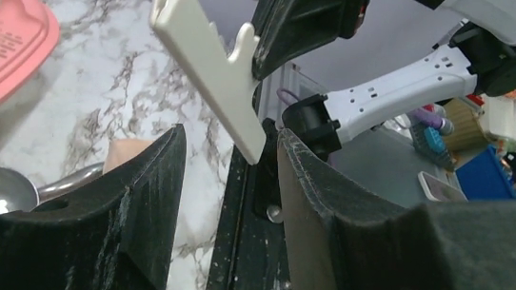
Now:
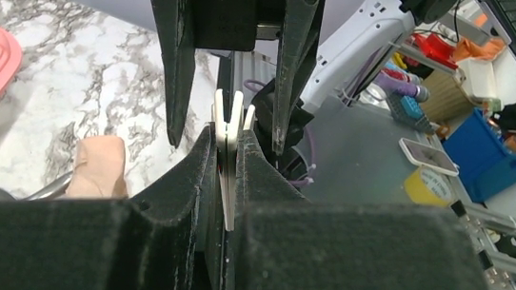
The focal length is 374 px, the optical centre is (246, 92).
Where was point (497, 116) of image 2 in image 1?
[511, 157]
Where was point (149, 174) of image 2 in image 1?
hidden
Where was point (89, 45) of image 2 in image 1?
[123, 29]
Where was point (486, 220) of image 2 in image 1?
hidden
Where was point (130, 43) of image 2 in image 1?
hidden
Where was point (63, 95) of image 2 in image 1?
[91, 79]
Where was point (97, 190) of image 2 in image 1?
hidden
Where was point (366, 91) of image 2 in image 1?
[391, 117]
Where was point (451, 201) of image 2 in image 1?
hidden
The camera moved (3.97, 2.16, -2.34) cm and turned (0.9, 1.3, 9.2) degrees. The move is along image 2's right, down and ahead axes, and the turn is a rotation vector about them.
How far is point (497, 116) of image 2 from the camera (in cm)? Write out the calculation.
In image 1: (511, 157)
Lens distortion: small
Without the rotation = (511, 157) rotated by (-0.9, -1.3, -9.2) degrees = (506, 120)
Shift in x = 506 - 497 = 9 px, too small to triangulate
Depth ~ 210.6 cm
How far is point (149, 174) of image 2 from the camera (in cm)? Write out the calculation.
In image 1: hidden, so can't triangulate
Depth ~ 52.1 cm
